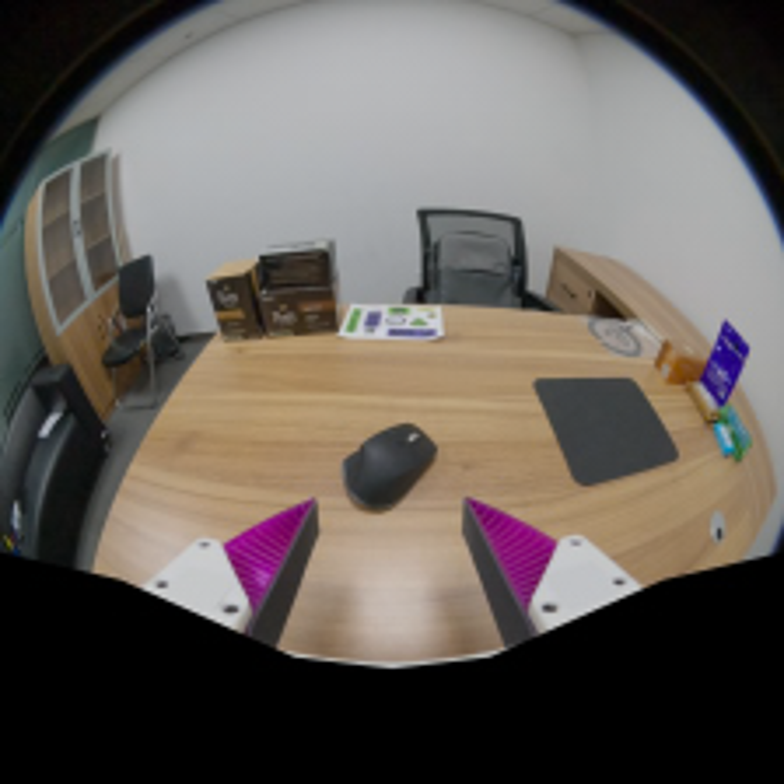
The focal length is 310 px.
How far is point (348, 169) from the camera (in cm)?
128.9
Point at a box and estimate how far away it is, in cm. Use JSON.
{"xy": [232, 288], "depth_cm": 49.2}
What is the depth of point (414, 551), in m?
0.276
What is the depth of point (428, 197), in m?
1.390
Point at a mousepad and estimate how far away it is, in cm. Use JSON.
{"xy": [607, 428], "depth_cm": 38.2}
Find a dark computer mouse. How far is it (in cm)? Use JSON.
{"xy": [386, 463], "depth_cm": 31.0}
